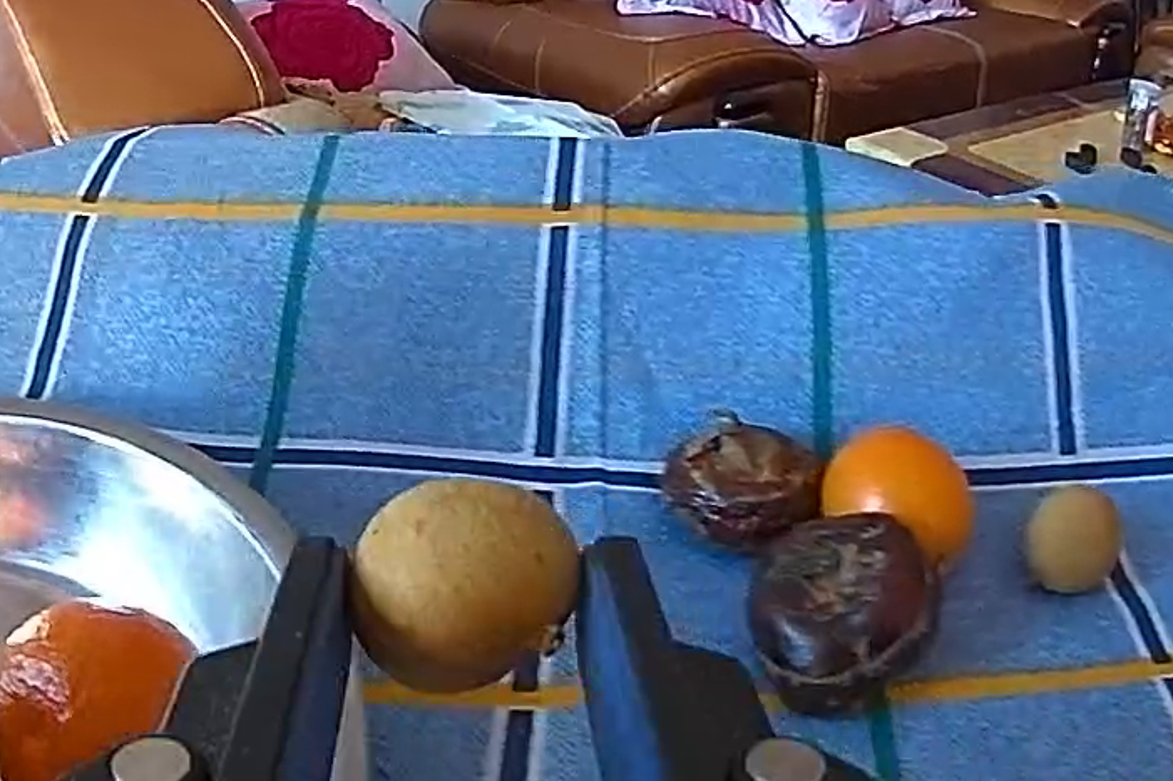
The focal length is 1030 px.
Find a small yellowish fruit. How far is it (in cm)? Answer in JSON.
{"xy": [1068, 537], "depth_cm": 21.8}
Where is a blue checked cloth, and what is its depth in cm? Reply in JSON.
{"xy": [1091, 719], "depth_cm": 18.5}
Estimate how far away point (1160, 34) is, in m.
2.684
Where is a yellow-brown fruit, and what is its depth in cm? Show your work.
Position in the image: (466, 584)
Endpoints: (350, 587), (578, 587)
Size in the image = 578 - 350 = 228 px
True size: about 2.6 cm
Depth = focal length * true size / size in the image = 1030 * 2.6 / 228 = 11.7 cm
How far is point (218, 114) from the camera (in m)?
1.138
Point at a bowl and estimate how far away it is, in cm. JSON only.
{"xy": [178, 492], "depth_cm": 22.5}
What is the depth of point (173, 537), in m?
0.224
